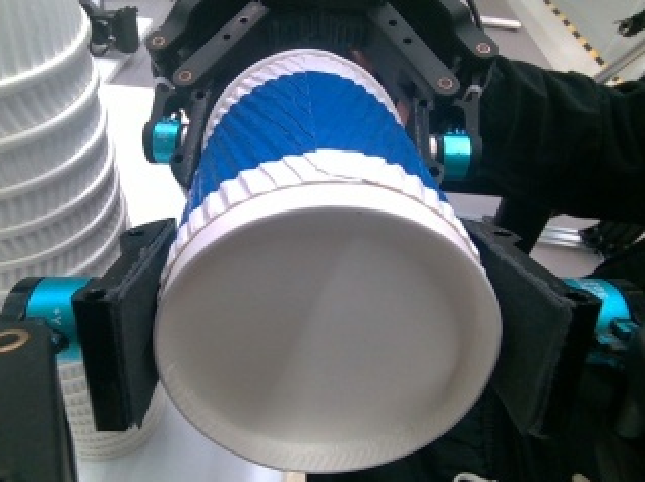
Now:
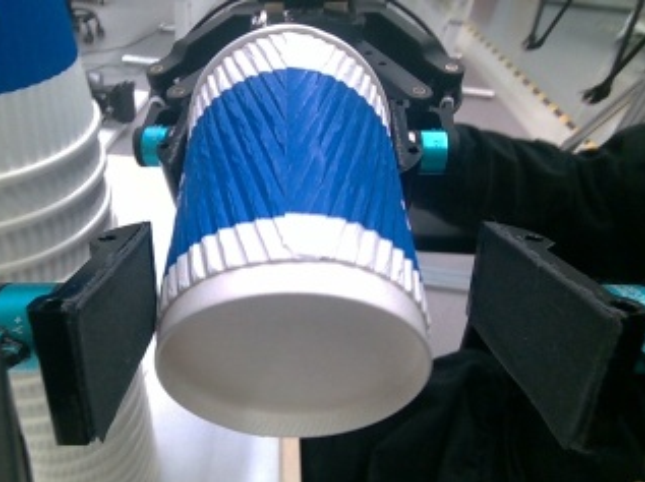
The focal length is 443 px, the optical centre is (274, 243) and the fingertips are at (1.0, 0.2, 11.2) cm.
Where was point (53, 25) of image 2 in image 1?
out of view
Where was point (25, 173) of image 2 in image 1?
[5, 87]
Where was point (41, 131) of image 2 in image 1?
[19, 36]
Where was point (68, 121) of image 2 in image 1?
[50, 27]
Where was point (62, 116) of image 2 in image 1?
[43, 22]
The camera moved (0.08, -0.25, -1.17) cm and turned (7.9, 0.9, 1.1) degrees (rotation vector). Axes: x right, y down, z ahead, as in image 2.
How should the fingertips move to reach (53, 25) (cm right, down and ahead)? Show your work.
Same point in image 1: out of view, so can't triangulate
Depth by eye ~ 11.9 cm
Right of the camera = (x - centre x) * depth / focal length = (53 - 274) * 11.9 / 443 = -5.9 cm
Down from the camera = (y - centre y) * depth / focal length = (25 - 243) * 11.9 / 443 = -5.9 cm
From the fingertips = (right, down, depth) - fingertips = (-5.9, -5.9, 11.9) - (1.0, 0.2, 11.2) = (-6.9, -6.1, 0.7) cm
Between the fingers? no
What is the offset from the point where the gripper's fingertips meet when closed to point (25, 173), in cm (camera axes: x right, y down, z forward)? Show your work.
Same point in image 1: (5, 87)
Lens distortion: small
With the camera's turn undone = (5, 87) rotated by (-7.9, -0.9, -1.1) degrees = (3, 157)
Shift in x = 3 - 25 = -22 px
Pixels from centre = 3 - 274 = -271 px
Depth = (focal length * move right - pixels from centre * move ahead) / shift = (443 * 0.08 - (-271) * (-1.17)) / (-22) = (35.44 - 317.07) / (-22) = -281.63 / (-22) = 12.8 cm
Right of the camera = (x - centre x) * depth / focal length = (25 - 274) * 12.8 / 443 = -7.2 cm
Down from the camera = (y - centre y) * depth / focal length = (173 - 243) * 12.8 / 443 = -2.0 cm
From the fingertips = (right, down, depth) - fingertips = (-7.2, -2.0, 12.8) - (1.0, 0.2, 11.2) = (-8.2, -2.2, 1.6) cm
Between the fingers? no
